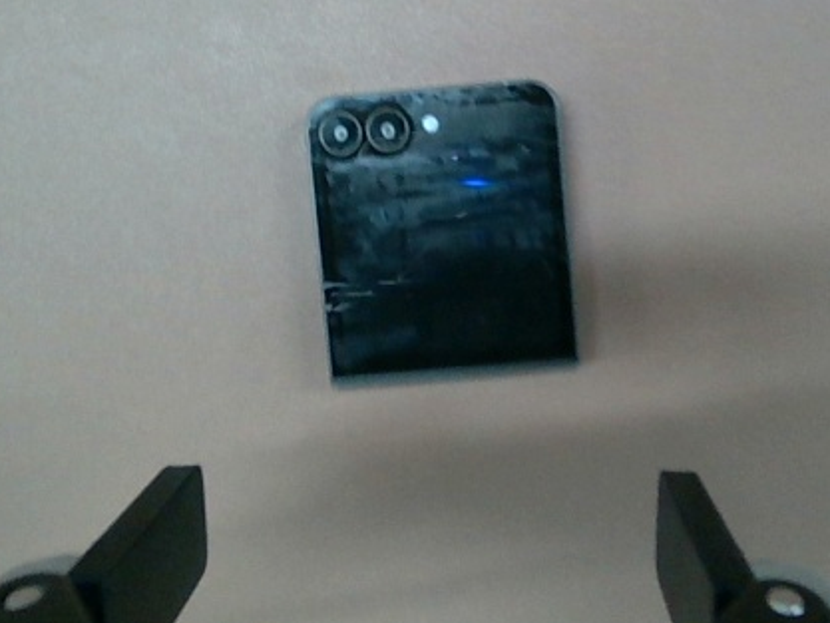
From the fingertips, how far forward (along the gripper axis) is the small squarish black phone located at (446, 229) in cm? A rough figure will do. Number only. 6
